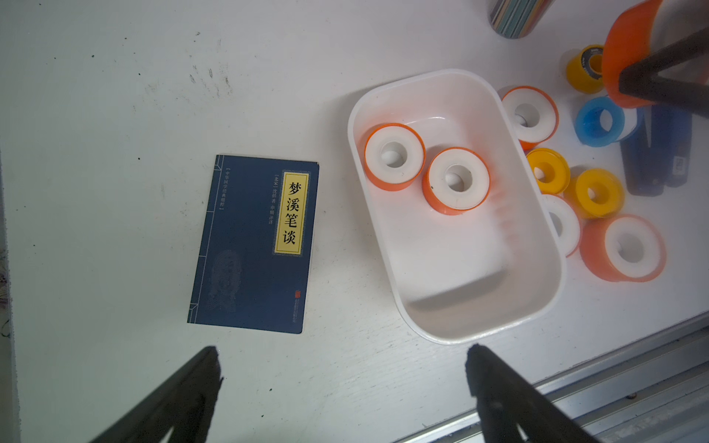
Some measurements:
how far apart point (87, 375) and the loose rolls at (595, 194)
24.3 in.
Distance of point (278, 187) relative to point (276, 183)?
0.2 in.
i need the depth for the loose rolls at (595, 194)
12.1 in.
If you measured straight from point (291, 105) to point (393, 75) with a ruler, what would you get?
5.6 in.
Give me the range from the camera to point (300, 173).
11.8 in.
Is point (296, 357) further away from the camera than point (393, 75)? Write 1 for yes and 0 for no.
0
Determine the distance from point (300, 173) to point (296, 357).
7.7 in.
